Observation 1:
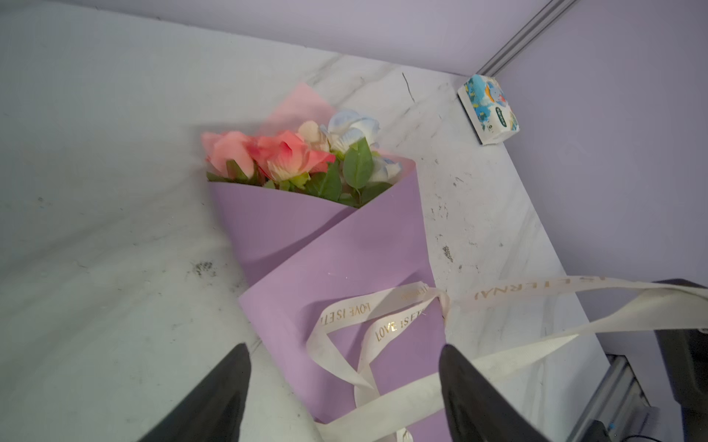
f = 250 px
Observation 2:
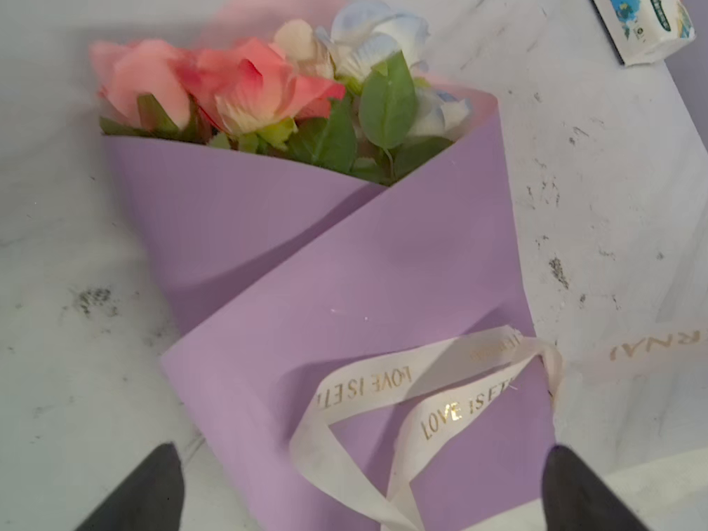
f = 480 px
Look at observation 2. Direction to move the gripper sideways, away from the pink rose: right.
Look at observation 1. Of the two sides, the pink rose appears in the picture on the left.
